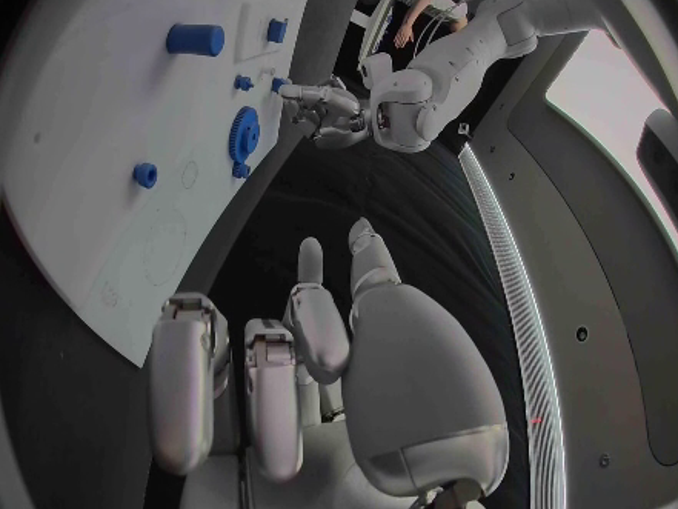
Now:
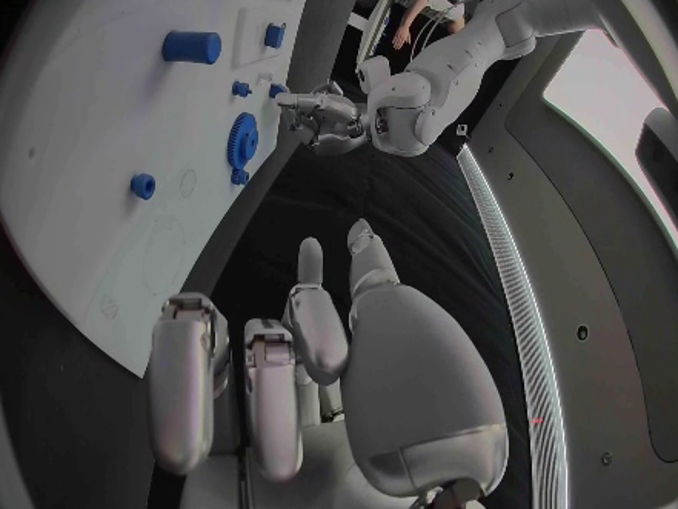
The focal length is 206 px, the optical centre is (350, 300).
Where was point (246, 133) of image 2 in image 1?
[248, 126]
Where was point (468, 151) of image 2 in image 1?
[469, 150]
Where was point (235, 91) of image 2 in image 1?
[237, 85]
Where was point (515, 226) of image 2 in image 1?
[516, 226]
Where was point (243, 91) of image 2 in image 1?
[245, 85]
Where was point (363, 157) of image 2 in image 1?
[364, 153]
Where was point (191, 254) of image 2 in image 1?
[191, 246]
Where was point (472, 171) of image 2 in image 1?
[474, 171]
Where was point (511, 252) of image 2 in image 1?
[511, 252]
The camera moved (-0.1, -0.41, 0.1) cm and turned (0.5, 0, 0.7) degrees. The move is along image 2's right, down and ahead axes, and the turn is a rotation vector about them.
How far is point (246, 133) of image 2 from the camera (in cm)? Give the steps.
Match in image 1: (248, 126)
Lens distortion: too large to triangulate
Depth ≈ 20.9 cm
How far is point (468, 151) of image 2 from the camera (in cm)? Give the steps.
Match in image 1: (469, 150)
Lens distortion: too large to triangulate
Depth ≈ 244.2 cm
